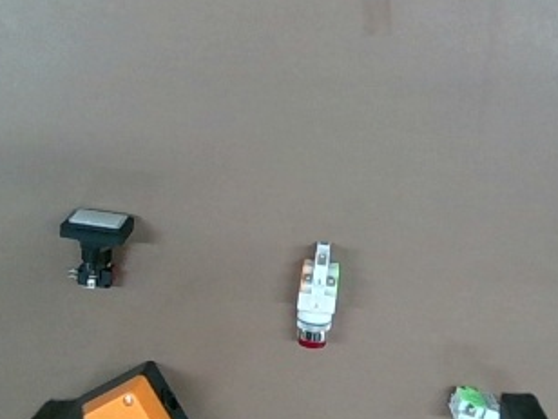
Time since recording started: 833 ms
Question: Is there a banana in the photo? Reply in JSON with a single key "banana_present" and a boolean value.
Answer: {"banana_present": false}

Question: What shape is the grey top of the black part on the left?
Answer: Rectangular

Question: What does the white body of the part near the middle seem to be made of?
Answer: It seems to be made of plastic.

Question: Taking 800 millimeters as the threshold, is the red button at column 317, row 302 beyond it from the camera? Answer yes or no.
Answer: No.

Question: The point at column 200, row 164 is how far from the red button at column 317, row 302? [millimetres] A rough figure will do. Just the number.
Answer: 149

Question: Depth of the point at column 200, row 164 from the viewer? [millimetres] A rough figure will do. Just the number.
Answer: 589

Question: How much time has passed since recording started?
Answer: 833 ms

